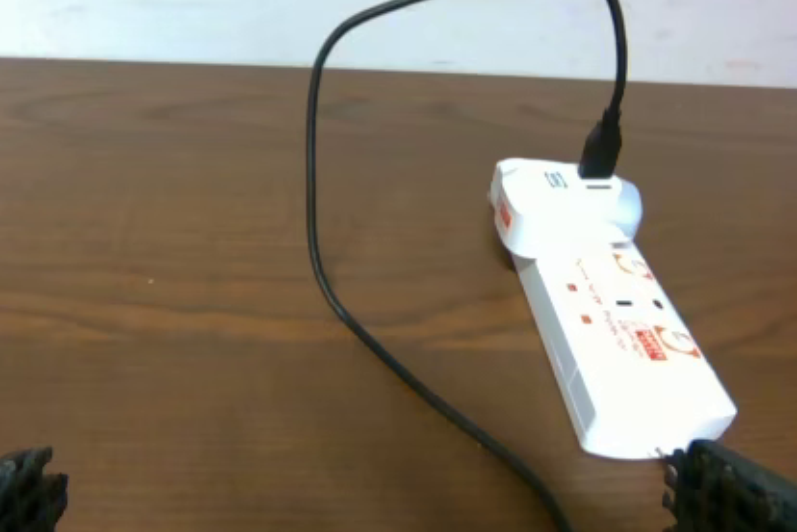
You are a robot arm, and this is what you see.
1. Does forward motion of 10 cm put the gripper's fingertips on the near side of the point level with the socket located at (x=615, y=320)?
Yes
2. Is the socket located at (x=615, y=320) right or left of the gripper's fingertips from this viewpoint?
Right
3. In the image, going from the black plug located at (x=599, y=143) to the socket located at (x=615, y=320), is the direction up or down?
Down
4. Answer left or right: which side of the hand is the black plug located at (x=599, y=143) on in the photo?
Right
